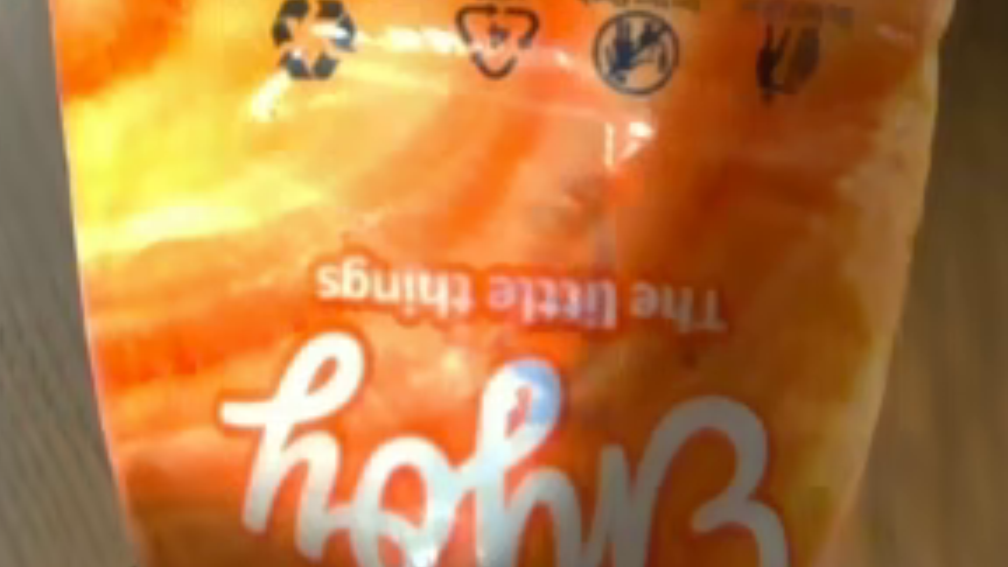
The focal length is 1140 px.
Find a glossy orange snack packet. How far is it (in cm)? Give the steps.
Location: (498, 159)
Edges: (89, 330), (878, 383)
Size in pixels = √((878 − 89)² + (383 − 330)²) = 791 px
Physical size ≈ 4.5 cm
Depth = focal length × physical size / size in pixels = 1140 × 4.5 / 791 = 6.5 cm
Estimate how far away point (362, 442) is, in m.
0.06
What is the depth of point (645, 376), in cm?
6.1
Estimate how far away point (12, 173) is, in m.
0.17
